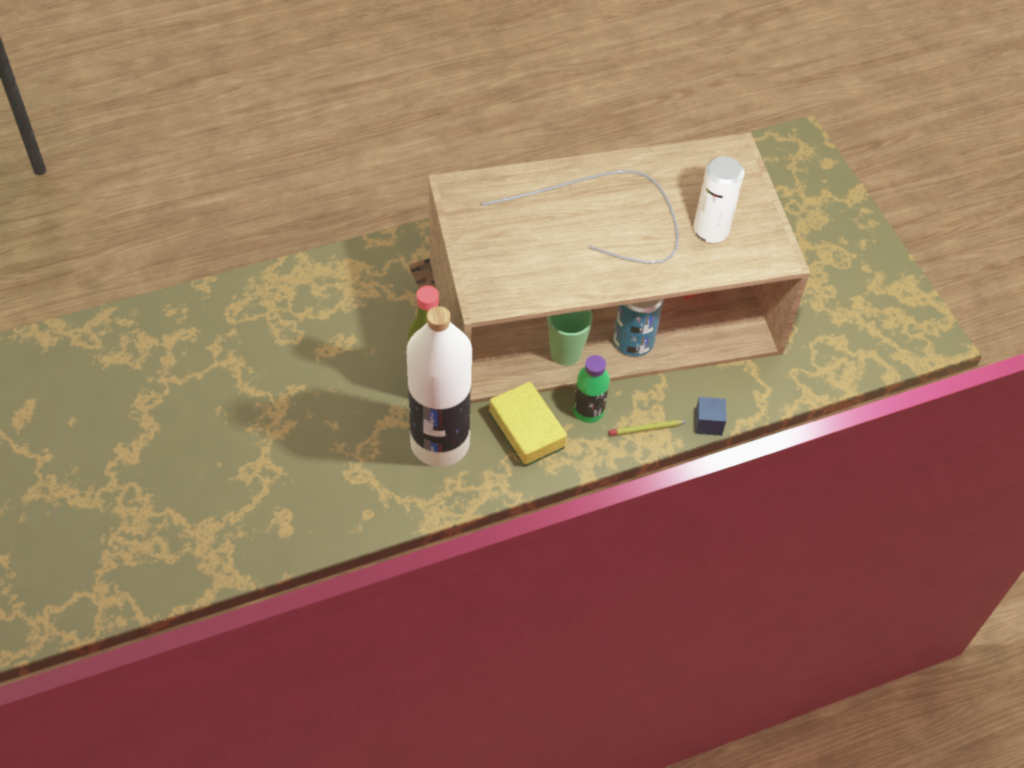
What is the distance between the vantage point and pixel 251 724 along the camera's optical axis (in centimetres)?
163.2

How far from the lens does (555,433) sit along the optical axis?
81.15 inches

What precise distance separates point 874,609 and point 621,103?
1600mm

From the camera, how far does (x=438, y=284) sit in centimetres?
221.3

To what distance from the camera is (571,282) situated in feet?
6.59

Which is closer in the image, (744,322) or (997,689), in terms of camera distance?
(744,322)

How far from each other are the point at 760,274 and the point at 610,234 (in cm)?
22.6

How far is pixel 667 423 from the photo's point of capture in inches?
83.19

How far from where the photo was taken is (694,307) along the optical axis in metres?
2.24

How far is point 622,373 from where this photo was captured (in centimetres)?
216.1

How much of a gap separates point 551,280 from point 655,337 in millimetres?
239

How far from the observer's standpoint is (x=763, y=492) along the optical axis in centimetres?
164.8

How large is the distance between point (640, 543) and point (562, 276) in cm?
51.8

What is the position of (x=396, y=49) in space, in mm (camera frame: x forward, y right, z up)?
(3440, -284, 822)

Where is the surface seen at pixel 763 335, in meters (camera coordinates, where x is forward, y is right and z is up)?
(2.212, 0.397, 0.077)

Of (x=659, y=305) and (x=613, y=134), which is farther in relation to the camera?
(x=613, y=134)

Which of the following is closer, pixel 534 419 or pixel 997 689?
pixel 534 419

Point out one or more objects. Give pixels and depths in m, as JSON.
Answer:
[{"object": "cube", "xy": [710, 416], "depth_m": 2.085}]
